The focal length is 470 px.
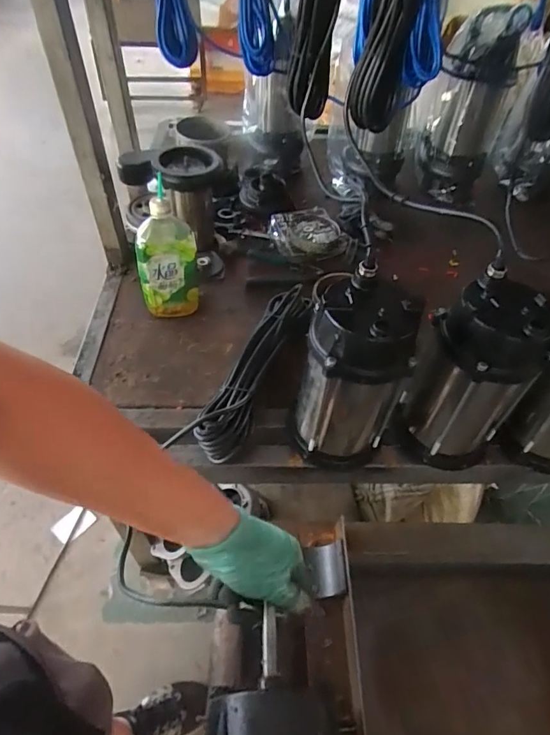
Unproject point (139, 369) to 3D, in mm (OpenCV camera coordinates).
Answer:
(-226, 3, 777)

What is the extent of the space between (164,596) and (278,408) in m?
0.845

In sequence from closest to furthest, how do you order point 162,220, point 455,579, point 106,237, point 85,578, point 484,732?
point 484,732 < point 455,579 < point 162,220 < point 106,237 < point 85,578

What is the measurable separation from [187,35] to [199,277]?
527 mm

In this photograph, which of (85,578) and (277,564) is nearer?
(277,564)

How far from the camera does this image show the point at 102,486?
1.248ft

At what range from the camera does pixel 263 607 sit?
441 millimetres

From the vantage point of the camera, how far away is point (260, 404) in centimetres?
74.1

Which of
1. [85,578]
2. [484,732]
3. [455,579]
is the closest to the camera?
[484,732]

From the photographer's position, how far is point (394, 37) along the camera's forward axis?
0.649 metres

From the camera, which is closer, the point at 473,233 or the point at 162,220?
the point at 162,220

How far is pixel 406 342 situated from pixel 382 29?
0.450 meters

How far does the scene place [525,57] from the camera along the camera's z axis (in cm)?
96.7

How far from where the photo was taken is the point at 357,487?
138.7 centimetres

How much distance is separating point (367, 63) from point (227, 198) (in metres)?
0.504

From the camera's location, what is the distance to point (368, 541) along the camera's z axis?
0.604 m

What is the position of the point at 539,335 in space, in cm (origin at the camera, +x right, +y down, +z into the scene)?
(28.7, -3.5, 50.4)

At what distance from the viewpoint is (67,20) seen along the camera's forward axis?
0.660 metres

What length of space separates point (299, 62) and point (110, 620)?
4.534 feet

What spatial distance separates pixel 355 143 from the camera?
1073mm

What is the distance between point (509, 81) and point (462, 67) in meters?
0.108

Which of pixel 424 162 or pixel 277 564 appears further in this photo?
pixel 424 162

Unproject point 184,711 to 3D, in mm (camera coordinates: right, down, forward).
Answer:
(-208, 790, 1081)
